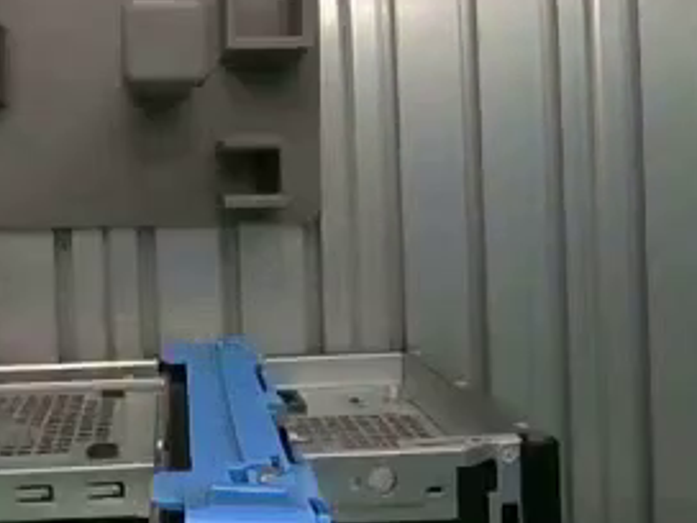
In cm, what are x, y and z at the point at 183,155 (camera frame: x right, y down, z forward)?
(-7.8, -5.0, 47.5)

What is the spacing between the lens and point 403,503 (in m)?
0.333

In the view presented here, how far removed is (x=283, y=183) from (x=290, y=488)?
0.997ft

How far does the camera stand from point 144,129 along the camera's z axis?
1.543 ft

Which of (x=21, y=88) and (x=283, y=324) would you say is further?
(x=283, y=324)

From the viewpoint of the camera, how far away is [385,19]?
1.629 feet

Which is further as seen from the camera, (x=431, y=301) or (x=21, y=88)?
(x=431, y=301)

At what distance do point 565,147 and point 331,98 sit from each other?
11.7 centimetres

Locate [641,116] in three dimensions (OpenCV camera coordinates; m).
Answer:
(0.141, -0.072, 0.522)

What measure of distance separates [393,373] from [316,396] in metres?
0.047

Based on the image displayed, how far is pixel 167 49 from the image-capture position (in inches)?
13.08

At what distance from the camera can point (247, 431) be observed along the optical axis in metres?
0.186

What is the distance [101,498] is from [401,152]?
0.812ft

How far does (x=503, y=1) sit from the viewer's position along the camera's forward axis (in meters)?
0.503

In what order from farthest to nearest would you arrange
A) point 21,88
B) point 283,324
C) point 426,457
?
1. point 283,324
2. point 21,88
3. point 426,457

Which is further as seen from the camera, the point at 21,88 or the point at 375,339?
the point at 375,339

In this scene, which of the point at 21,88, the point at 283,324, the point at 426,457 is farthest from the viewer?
the point at 283,324

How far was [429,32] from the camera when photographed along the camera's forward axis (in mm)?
498

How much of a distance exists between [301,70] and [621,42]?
0.159 m

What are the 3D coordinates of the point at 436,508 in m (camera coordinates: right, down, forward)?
(0.027, 0.077, 0.335)

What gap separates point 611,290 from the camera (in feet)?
1.726

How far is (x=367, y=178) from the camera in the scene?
498 millimetres

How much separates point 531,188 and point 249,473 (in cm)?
37.5
